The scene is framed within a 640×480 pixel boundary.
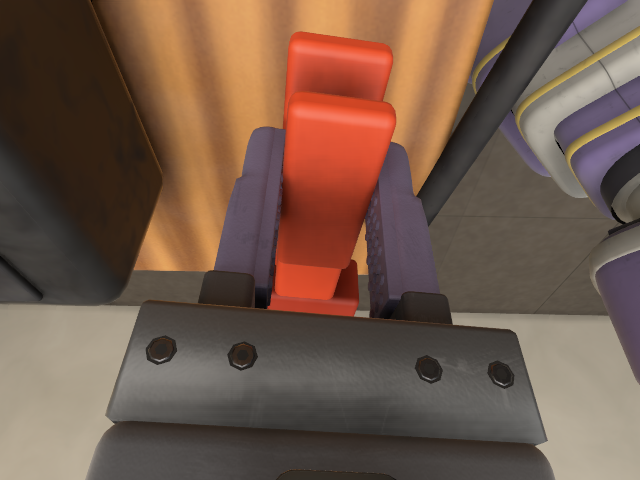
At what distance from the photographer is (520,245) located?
1654mm

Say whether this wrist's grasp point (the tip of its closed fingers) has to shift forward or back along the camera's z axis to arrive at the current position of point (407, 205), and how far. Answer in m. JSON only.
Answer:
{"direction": "back", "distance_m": 0.022}

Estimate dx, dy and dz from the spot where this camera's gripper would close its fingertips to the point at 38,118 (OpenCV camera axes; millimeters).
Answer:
(-131, -28, 56)

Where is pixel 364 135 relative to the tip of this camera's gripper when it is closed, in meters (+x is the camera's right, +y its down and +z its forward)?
(0.008, 0.002, -0.033)

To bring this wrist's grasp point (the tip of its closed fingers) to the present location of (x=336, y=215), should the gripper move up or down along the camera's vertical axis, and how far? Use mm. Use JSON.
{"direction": "down", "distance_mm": 20}

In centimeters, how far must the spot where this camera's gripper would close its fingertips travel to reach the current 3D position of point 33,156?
14.2

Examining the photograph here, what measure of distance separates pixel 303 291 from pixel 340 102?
0.10 meters

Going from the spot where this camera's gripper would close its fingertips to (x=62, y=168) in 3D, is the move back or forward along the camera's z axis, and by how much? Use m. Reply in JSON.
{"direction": "forward", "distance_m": 0.073}

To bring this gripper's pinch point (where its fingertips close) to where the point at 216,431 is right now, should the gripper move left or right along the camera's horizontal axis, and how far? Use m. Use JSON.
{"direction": "left", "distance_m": 0.017}

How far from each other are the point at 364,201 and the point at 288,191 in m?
0.02

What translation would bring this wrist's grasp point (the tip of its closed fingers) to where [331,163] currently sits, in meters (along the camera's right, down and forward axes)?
(0.001, 0.008, -0.025)

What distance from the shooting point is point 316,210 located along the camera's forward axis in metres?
0.12

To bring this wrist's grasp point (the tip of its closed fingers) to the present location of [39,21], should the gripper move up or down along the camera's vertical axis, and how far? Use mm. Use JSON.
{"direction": "up", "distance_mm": 73}

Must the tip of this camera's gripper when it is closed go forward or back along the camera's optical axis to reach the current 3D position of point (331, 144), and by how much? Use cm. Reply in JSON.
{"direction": "back", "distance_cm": 3.0}

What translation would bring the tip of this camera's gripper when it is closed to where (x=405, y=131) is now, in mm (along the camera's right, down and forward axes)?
(62, -55, 176)

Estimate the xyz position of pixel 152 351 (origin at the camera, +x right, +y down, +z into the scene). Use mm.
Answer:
(-27, 18, 64)

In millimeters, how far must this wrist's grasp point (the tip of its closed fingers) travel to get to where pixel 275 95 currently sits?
174

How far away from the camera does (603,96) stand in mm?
446

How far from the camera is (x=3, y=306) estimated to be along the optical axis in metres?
2.15
